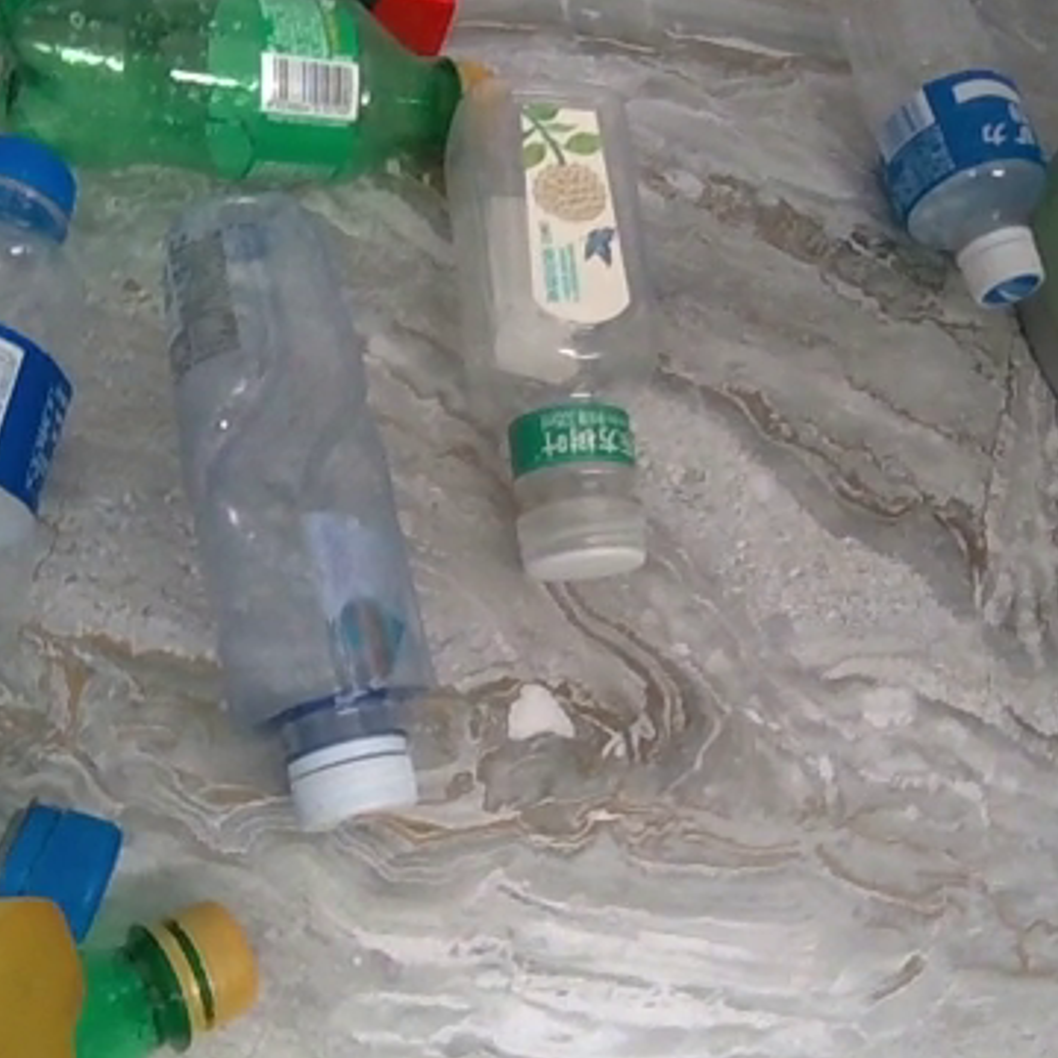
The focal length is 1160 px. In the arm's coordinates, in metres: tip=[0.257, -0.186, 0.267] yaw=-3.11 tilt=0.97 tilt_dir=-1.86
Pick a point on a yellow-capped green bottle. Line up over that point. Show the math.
Yellow-capped green bottle: at (148, 997)
Spot straight below the gripper: (254, 1048)
Error right in the image ≈ -0.030 m
Error up in the image ≈ 0.009 m
Image right, in the arm's axes = (cos(yaw), sin(yaw)) = (cos(-3.11), sin(-3.11)) = (-1.000, -0.032)
Image up, in the arm's axes = (-sin(yaw), cos(yaw)) = (0.032, -1.000)
Move = error right * image right + error up * image up = -0.030 * (-1.000, -0.032) + 0.009 * (0.032, -1.000) = (0.030, -0.008) m
Goal = tip + move = (0.257, -0.186) + (0.030, -0.008) = (0.287, -0.194) m
Length of the move = sqrt(0.030^2 + (-0.008)^2) = 0.031 m
Already lined up (within 0.02 m)? 0.031 >= 0.02, so no
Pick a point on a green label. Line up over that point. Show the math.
Green label: at (571, 439)
Spot straight below the gripper: (254, 1048)
Error right in the image ≈ 0.065 m
Error up in the image ≈ 0.172 m
Image right, in the arm's axes = (cos(yaw), sin(yaw)) = (cos(-3.11), sin(-3.11)) = (-1.000, -0.032)
Image up, in the arm's axes = (-sin(yaw), cos(yaw)) = (0.032, -1.000)
Move = error right * image right + error up * image up = 0.065 * (-1.000, -0.032) + 0.172 * (0.032, -1.000) = (-0.059, -0.174) m
Goal = tip + move = (0.257, -0.186) + (-0.059, -0.174) = (0.198, -0.360) m
Length of the move = sqrt((-0.059)^2 + (-0.174)^2) = 0.184 m
Already lined up (within 0.02 m)? 0.184 >= 0.02, so no
